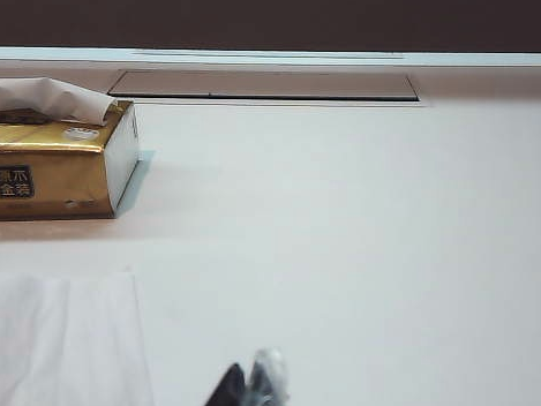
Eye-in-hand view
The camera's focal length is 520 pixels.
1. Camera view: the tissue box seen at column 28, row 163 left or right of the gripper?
left
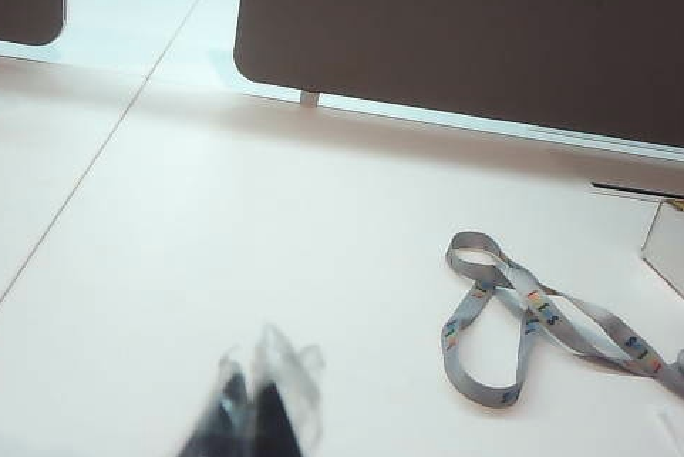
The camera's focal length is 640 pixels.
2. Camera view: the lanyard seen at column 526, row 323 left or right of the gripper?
right
